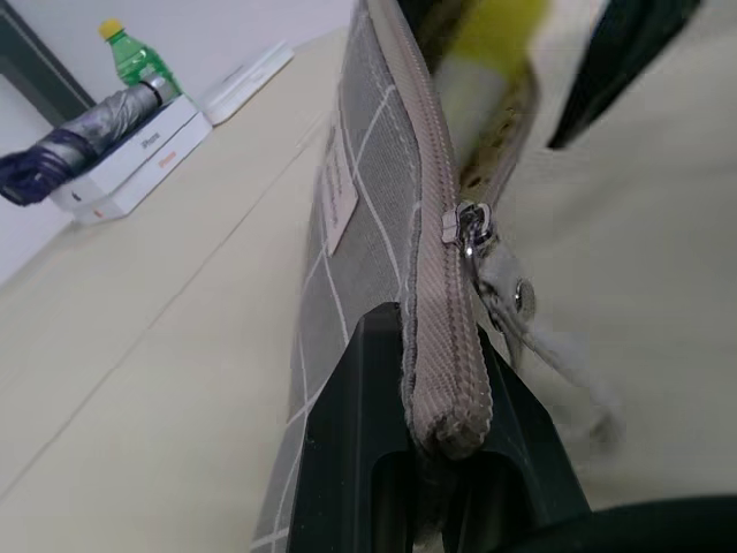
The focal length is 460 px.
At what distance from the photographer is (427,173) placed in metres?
0.084

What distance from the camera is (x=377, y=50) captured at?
0.384 feet

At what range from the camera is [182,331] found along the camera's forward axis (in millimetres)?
261

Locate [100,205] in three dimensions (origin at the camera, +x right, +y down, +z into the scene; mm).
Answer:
(-284, -79, 483)

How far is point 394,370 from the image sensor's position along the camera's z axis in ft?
0.219

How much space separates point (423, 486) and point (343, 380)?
0.018 metres

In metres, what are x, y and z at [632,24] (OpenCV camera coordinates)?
(0.065, -0.062, 0.110)

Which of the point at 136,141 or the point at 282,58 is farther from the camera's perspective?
the point at 282,58

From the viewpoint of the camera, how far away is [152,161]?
20.09 inches

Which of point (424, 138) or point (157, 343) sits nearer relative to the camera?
point (424, 138)

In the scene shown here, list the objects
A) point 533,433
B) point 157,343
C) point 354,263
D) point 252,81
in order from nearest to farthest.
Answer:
point 533,433 → point 354,263 → point 157,343 → point 252,81

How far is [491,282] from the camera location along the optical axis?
7.4 cm

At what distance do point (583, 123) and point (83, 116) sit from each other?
1.771 feet

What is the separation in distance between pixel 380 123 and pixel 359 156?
1.8 centimetres

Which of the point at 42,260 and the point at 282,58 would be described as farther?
the point at 282,58

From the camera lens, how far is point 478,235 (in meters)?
0.074

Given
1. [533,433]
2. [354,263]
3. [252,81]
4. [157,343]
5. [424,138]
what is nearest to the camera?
[533,433]

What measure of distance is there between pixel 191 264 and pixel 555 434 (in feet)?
0.987

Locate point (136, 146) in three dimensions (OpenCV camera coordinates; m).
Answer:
(-0.252, -0.145, 0.497)

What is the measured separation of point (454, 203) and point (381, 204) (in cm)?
3.3

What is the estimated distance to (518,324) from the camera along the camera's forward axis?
77mm

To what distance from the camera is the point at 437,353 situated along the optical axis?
0.064 metres
